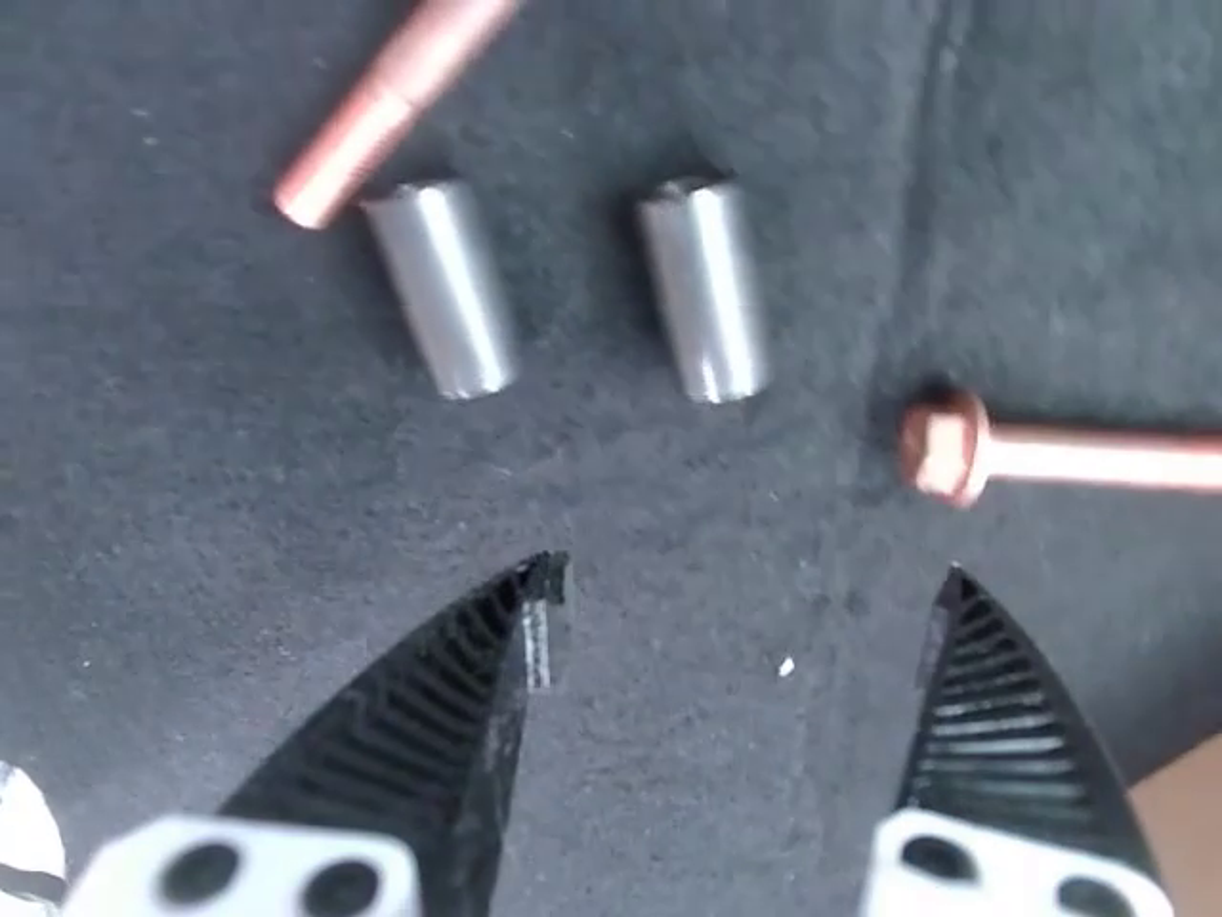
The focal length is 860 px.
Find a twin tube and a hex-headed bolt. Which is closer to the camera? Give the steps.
Twin tube: at (701, 289), depth ≈ 15.6 cm
Hex-headed bolt: at (1060, 455), depth ≈ 18.1 cm
Compare the depths: 15.6 < 18.1
Closer to the camera: twin tube
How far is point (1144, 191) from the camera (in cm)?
16.2
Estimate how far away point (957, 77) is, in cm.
15.3
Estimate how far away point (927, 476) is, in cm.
17.8
